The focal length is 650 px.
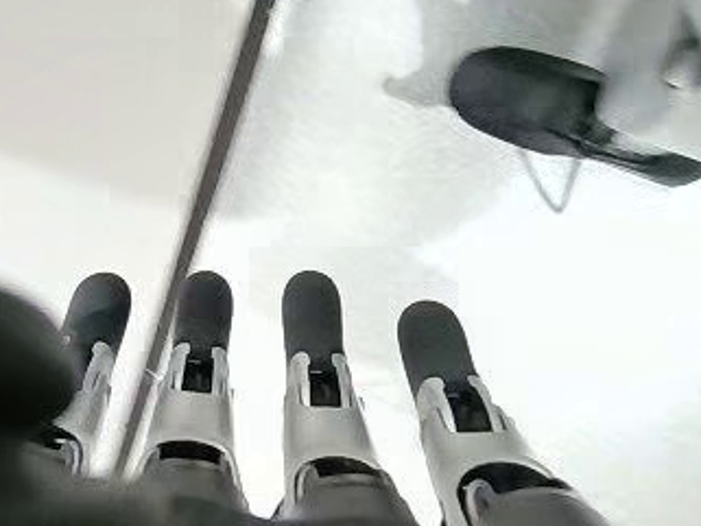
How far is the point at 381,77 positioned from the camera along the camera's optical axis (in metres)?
0.495

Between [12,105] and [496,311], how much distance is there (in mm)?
357

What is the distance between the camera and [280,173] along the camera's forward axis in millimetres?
514

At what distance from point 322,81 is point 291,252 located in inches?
5.17

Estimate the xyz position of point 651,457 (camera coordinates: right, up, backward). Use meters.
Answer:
(0.200, -0.134, -0.497)

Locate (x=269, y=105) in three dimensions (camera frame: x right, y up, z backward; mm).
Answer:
(-63, 123, -508)

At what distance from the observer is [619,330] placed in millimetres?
491

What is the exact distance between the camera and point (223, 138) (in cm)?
49.5

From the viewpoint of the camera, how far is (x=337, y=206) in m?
0.510

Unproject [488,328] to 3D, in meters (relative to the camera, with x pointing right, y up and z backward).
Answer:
(0.096, -0.049, -0.504)

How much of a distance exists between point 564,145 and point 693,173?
7.9cm

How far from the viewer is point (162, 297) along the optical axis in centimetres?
50.0

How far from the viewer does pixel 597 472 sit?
0.502 m

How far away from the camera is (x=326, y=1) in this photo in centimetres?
49.3

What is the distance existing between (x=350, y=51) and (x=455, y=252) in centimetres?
16.7

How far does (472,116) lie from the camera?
0.481 m

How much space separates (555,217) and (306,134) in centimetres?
18.4

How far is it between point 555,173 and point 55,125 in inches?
13.10
